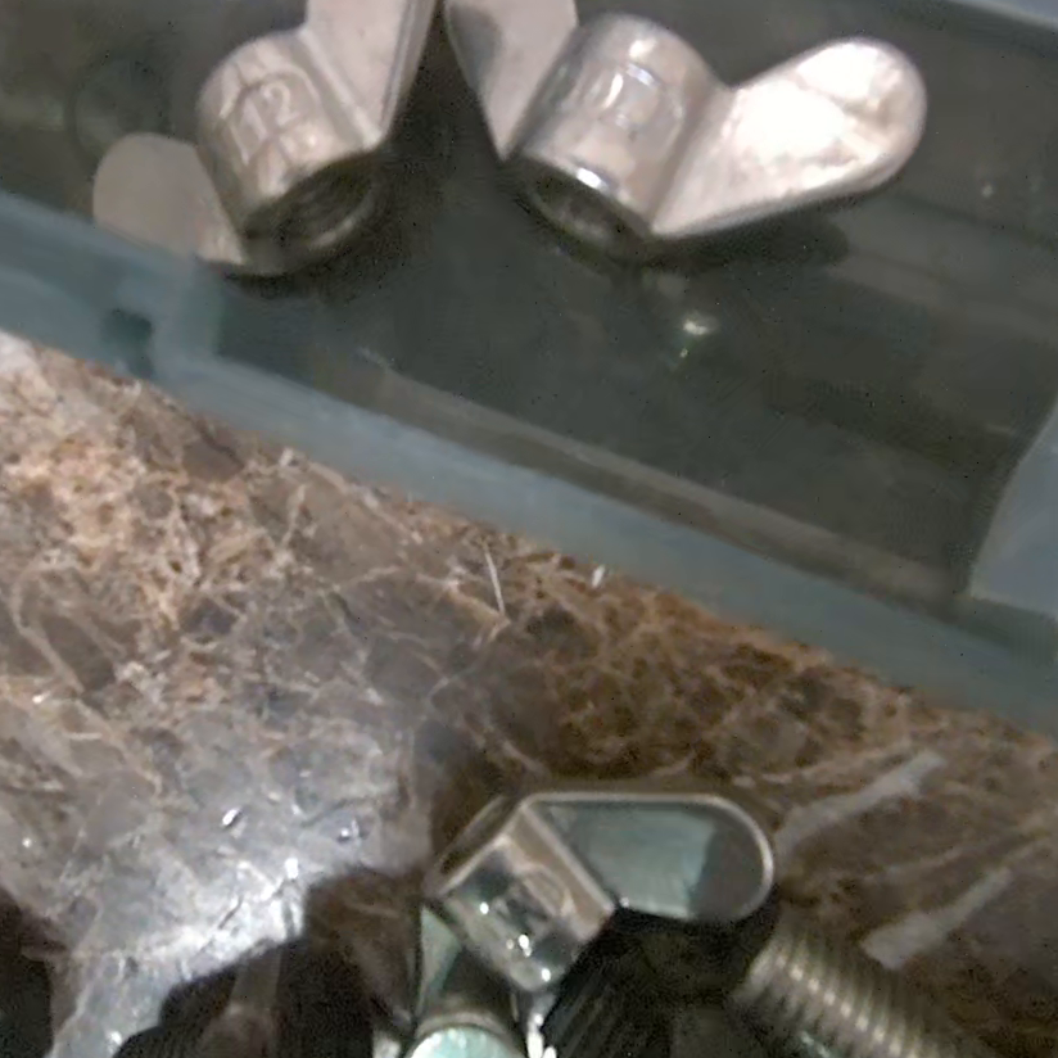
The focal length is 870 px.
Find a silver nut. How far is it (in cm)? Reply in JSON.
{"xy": [650, 159], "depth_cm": 8.7}
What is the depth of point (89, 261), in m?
0.067
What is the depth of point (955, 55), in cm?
9.6
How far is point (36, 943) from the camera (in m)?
0.130
